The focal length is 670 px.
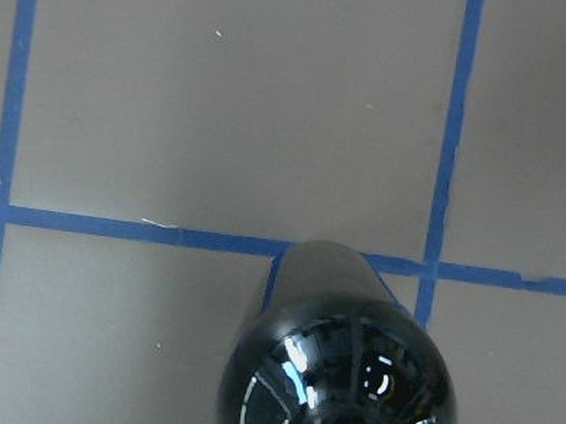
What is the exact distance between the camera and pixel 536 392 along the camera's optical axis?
39.1cm

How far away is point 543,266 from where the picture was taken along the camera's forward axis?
389mm

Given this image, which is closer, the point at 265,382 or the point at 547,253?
the point at 265,382

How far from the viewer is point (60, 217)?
1.207ft

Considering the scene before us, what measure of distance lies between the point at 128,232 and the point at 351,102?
14.4 cm

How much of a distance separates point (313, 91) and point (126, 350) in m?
0.178

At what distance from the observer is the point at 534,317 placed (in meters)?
0.390

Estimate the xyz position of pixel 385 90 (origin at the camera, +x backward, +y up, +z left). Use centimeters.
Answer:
(-37.8, 6.8, -5.8)

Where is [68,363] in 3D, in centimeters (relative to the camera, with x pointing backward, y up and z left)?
(-37.1, -8.4, 11.9)

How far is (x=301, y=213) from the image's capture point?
37.7cm

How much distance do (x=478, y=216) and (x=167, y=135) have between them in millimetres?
183

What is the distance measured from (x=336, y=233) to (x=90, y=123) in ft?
0.486

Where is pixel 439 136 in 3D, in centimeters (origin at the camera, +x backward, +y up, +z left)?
(-38.1, 4.3, -8.9)

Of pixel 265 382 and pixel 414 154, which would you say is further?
pixel 414 154

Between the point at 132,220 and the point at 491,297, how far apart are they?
0.210 meters

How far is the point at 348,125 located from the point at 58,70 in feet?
0.525

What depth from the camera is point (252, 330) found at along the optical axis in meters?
0.202

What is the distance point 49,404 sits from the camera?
0.371 m

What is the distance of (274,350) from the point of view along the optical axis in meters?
0.192

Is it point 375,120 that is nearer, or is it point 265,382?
point 265,382

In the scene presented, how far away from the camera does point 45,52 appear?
0.364m
